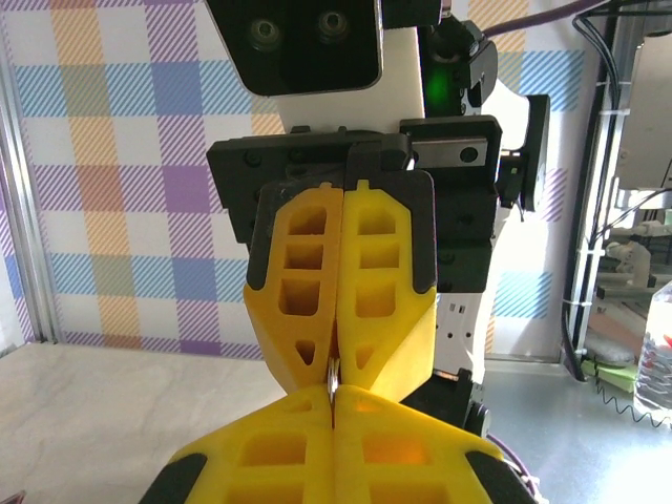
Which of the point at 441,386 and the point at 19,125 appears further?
the point at 19,125

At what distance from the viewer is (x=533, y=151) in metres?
0.429

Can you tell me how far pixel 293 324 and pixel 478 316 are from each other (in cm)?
35.5

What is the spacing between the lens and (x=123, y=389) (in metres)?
0.654

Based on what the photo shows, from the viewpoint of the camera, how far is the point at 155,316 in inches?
33.27

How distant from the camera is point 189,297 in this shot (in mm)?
822

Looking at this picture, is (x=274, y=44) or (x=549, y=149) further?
(x=549, y=149)

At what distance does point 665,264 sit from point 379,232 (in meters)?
1.249

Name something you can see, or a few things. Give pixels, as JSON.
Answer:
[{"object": "keyring", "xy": [334, 381]}]

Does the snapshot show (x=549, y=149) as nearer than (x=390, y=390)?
No

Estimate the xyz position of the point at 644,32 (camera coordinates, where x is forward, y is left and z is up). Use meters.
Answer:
(0.556, -0.427, 0.301)

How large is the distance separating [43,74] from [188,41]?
0.288 m

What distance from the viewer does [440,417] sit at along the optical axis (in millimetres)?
398

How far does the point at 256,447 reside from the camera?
0.073 metres

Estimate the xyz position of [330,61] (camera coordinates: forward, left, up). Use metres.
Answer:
(0.112, 0.000, 0.052)

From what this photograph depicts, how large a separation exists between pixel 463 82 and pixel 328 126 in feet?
0.395

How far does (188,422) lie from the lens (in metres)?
0.577

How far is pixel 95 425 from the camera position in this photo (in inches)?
22.34
